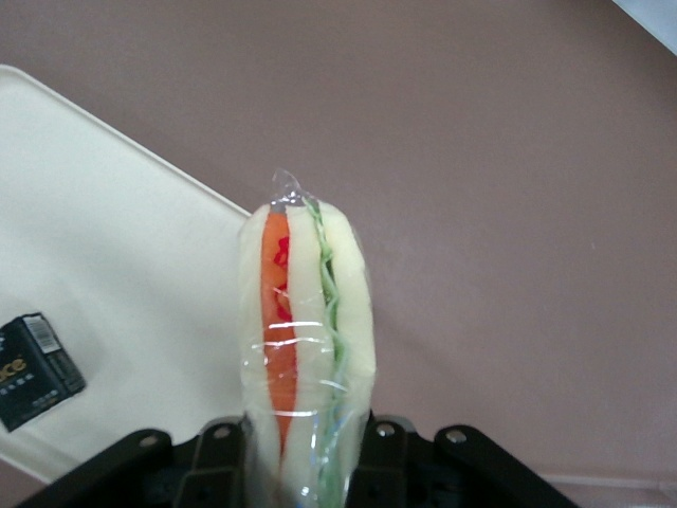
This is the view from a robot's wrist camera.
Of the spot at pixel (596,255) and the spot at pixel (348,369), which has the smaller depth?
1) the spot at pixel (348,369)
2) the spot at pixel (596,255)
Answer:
1
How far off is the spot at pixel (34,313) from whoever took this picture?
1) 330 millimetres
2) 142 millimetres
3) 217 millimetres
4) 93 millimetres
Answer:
1
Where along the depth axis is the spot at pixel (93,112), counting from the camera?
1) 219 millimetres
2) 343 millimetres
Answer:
2
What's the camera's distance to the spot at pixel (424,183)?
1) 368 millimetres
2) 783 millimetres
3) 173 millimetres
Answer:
1
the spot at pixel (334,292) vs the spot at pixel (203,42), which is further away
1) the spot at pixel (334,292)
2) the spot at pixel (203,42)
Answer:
2
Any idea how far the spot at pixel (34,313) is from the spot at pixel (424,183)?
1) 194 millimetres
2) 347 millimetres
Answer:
2
